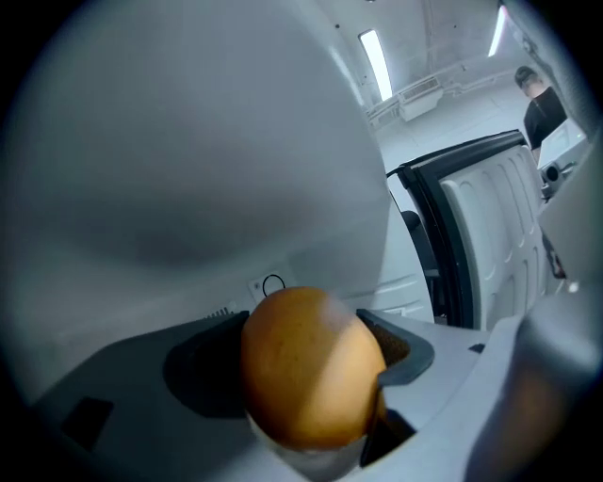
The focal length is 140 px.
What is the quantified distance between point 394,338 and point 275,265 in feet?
0.677

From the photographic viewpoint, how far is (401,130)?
2.158 meters

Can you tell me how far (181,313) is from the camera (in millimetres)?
119

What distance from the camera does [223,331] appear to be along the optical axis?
0.239 ft

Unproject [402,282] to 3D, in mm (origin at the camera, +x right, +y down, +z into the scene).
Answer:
(135, 56, 165)

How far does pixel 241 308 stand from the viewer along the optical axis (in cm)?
17.5

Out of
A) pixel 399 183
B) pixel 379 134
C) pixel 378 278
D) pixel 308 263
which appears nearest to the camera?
pixel 399 183

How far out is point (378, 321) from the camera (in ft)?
0.270

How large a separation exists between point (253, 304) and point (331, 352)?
0.155 metres

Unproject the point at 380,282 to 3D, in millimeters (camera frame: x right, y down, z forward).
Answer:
(109, 58, 181)

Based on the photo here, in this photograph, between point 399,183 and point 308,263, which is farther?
point 308,263

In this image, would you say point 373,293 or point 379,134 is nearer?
point 373,293

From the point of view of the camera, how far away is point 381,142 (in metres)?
2.493

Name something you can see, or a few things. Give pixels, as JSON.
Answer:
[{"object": "orange fruit", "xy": [311, 371]}]

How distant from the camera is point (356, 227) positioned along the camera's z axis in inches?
7.40

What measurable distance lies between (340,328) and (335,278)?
0.146 m

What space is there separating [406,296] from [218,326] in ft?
0.712

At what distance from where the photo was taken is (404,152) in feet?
7.460
